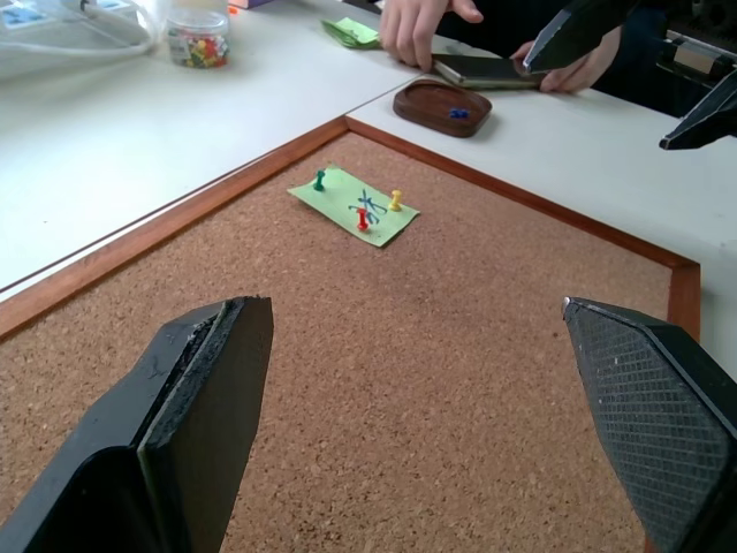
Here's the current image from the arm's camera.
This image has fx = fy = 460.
<question>Is the blue pin near (x=460, y=114) less than 90 centimetres away from where the picture was taken? (Y/N)</question>
<answer>Y</answer>
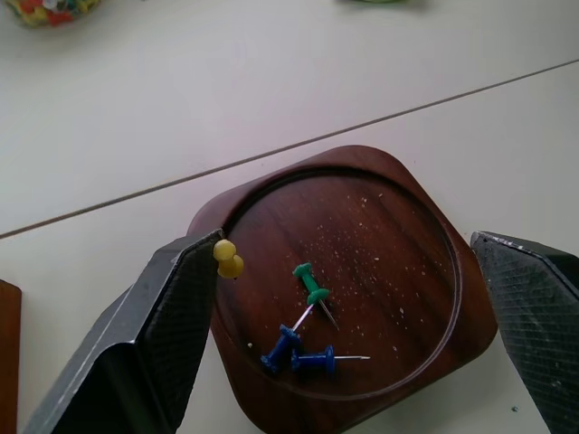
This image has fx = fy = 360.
<question>Is the yellow pin near (x=226, y=259) less than 5 centimetres away from where the picture was taken? (Y/N)</question>
<answer>N</answer>
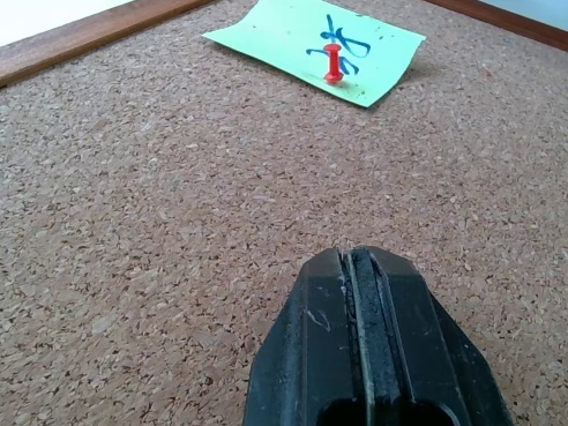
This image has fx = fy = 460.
<question>Is the red pin near (x=335, y=66) less than 30 centimetres away from where the picture was taken? (Y/N)</question>
<answer>Y</answer>
